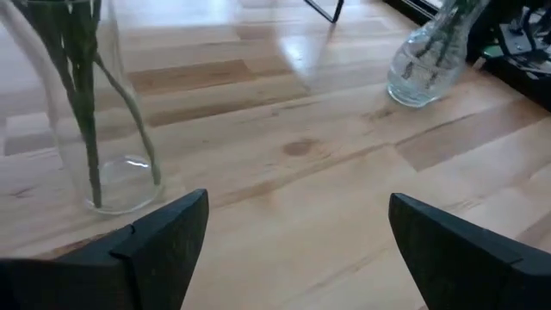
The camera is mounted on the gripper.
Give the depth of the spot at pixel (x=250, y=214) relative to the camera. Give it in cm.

I'd say 21.1 cm.

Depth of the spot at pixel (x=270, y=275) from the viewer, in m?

Around 0.184 m.

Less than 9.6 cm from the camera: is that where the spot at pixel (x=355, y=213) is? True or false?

False

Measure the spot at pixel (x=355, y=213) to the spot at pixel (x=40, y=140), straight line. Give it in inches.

Estimated: 10.2 in.

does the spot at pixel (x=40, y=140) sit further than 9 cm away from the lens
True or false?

True

